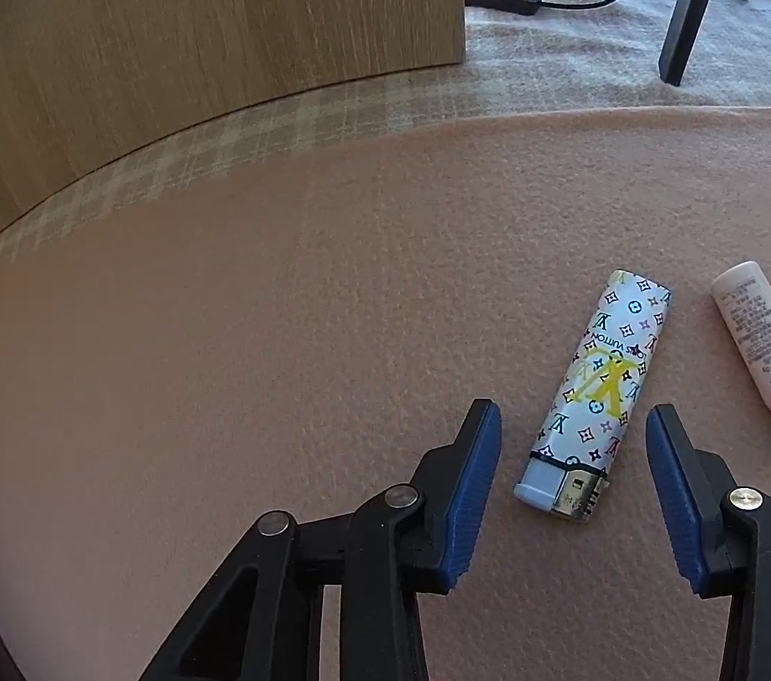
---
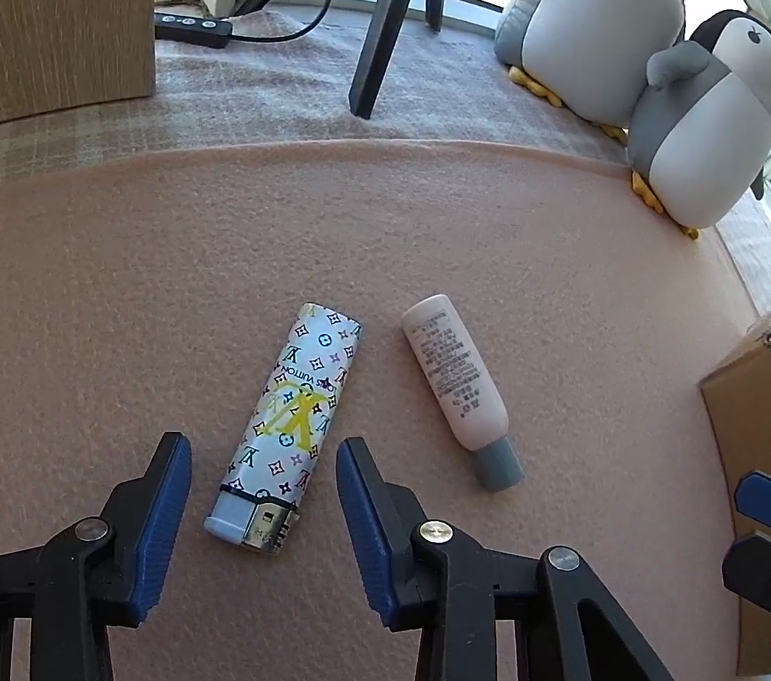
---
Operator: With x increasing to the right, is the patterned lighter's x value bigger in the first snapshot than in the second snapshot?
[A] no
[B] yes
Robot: [B] yes
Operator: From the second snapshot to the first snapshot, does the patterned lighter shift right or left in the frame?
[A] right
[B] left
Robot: [A] right
